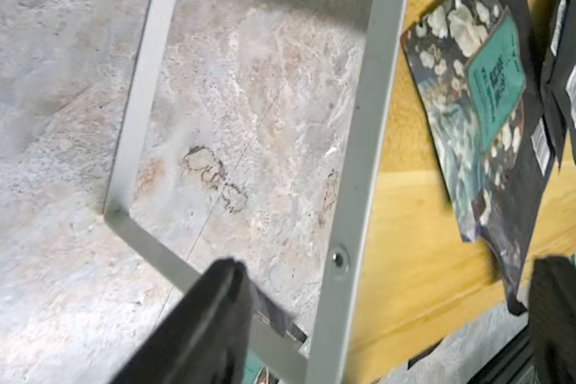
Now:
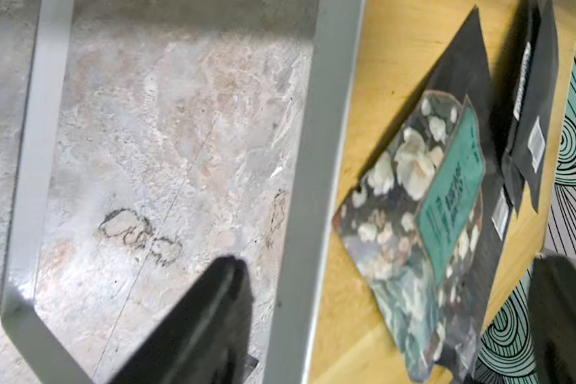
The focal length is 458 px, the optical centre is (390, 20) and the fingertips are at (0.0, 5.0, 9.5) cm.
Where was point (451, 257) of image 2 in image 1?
[496, 138]
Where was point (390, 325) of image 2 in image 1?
[443, 165]
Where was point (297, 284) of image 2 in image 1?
[372, 85]
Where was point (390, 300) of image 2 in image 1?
[444, 137]
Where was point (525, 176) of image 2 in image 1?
[565, 121]
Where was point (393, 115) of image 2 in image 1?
out of view
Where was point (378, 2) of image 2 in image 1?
out of view
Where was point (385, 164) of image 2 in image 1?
[441, 16]
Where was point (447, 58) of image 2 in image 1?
out of view
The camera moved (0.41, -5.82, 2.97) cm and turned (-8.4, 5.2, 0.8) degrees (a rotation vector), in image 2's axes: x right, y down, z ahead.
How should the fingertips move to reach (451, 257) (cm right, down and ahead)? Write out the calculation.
Match in image 1: (496, 138)
Lens distortion: small
Without the rotation = (496, 138) rotated by (8.4, -5.2, -0.8) degrees = (452, 66)
Shift in y = 66 - 257 = -191 px
Pixels from centre = 66 - 20 = 46 px
Depth = (focal length * move down - pixels from centre * move ahead) / shift = (458 * (-5.82) - 46 * 2.97) / (-191) = (-2665.56 - 136.62) / (-191) = -2802.18 / (-191) = 14.7 cm
Right of the camera ≈ 2.0 cm
Down from the camera ≈ 7.1 cm
From the fingertips = (right, down, depth) - fingertips = (2.0, 7.1, 14.7) - (0.0, 5.0, 9.5) = (2.0, 2.1, 5.2) cm
Between the fingers? no
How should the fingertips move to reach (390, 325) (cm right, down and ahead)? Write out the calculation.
Match in image 1: (443, 165)
Lens distortion: small
Without the rotation = (443, 165) rotated by (8.4, -5.2, -0.8) degrees = (402, 93)
Shift in y = 93 - 325 = -232 px
Pixels from centre = 93 - 20 = 73 px
Depth = (focal length * move down - pixels from centre * move ahead) / shift = (458 * (-5.82) - 73 * 2.97) / (-232) = (-2665.56 - 216.81) / (-232) = -2882.37 / (-232) = 12.4 cm
Right of the camera ≈ 0.0 cm
Down from the camera ≈ 7.7 cm
From the fingertips = (right, down, depth) - fingertips = (0.0, 7.7, 12.4) - (0.0, 5.0, 9.5) = (0.0, 2.7, 2.9) cm
Between the fingers? no
